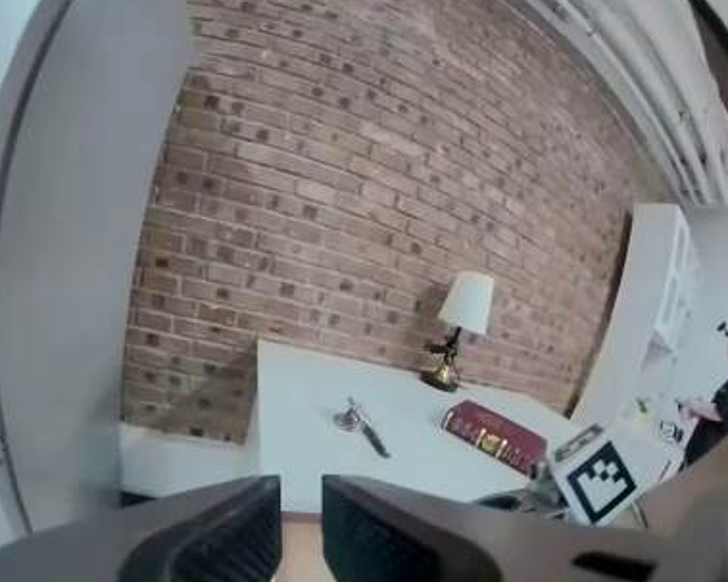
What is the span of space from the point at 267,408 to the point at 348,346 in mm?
488

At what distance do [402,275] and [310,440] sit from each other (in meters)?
0.66

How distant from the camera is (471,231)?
1043 mm

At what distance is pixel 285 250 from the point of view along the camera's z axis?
0.81 m

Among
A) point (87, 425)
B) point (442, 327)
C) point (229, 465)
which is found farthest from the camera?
point (442, 327)

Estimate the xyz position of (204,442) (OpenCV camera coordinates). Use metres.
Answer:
(-0.516, 0.507, 0.779)

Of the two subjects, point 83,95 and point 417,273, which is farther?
point 417,273

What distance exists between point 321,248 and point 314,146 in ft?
0.98

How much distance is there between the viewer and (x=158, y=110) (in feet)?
1.65

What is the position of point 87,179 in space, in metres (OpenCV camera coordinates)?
(-0.410, -0.192, 0.310)

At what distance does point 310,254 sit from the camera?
0.84 metres

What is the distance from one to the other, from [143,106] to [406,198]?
29.65 inches

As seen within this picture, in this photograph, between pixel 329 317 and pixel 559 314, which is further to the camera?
pixel 559 314

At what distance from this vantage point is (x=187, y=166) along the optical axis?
0.67 m

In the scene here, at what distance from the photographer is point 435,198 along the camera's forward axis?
3.184 ft

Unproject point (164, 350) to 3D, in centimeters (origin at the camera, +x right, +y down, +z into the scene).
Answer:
(-58.4, 16.8, 70.5)

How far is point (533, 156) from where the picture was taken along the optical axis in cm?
112.0

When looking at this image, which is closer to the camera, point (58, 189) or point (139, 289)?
point (58, 189)

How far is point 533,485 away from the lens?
0.820 ft

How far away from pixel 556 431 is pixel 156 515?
3.798ft

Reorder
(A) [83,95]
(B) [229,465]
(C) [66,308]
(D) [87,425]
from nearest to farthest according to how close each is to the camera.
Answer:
(A) [83,95] → (C) [66,308] → (D) [87,425] → (B) [229,465]

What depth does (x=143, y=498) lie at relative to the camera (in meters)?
0.67

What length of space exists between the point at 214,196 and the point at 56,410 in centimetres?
64.1
